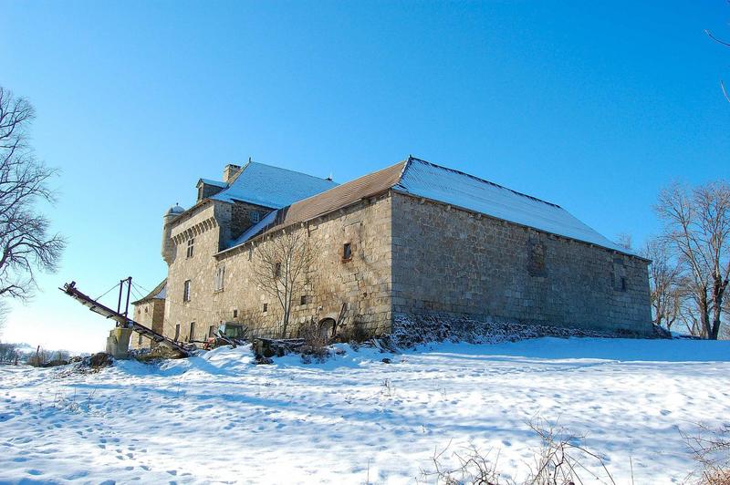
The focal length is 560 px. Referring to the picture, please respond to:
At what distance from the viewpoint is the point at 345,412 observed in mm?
9266

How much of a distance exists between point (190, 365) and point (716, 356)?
47.7 ft

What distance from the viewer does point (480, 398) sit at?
9609 millimetres

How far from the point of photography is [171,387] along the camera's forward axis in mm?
12109

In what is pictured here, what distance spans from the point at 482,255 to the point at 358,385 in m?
10.5

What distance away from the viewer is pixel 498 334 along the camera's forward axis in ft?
66.4

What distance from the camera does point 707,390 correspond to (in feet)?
32.0

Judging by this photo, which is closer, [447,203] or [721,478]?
[721,478]

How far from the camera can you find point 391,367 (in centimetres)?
1430

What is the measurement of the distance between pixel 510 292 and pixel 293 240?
891 cm

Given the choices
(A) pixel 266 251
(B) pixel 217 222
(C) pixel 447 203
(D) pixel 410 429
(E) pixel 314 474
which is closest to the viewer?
(E) pixel 314 474

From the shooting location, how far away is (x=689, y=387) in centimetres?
1004

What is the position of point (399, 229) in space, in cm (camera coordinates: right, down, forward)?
(115, -44, 1873)

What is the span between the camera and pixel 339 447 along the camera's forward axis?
739 cm

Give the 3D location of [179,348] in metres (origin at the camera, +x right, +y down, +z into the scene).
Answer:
(-5.82, 3.33, 17.50)

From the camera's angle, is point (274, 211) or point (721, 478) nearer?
point (721, 478)

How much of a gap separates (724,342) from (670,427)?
14479mm

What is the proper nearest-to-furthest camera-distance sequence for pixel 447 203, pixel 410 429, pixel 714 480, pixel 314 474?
pixel 714 480 < pixel 314 474 < pixel 410 429 < pixel 447 203

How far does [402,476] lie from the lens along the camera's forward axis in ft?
20.1

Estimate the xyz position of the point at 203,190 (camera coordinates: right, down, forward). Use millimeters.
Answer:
(-9463, -3066, 32625)

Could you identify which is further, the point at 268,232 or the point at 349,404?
the point at 268,232

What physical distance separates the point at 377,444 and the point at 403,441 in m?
0.36

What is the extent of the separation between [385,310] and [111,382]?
8.25 m
